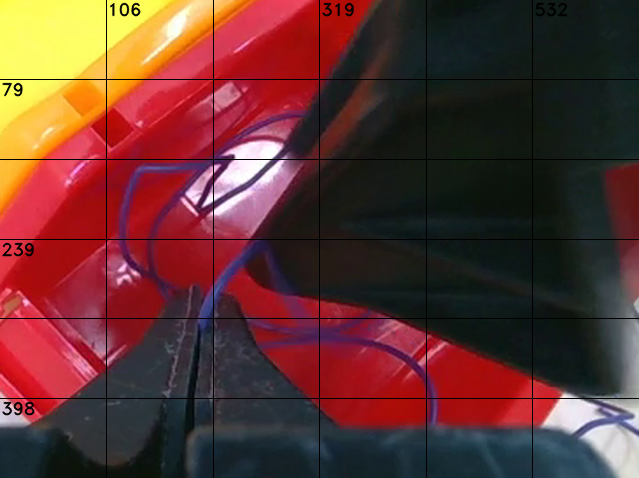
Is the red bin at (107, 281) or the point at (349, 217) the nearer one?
The point at (349, 217)
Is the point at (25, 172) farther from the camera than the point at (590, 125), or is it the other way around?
The point at (25, 172)
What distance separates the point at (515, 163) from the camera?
3.9 inches
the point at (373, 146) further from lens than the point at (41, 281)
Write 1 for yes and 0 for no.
0
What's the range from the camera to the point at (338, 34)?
8.7 inches
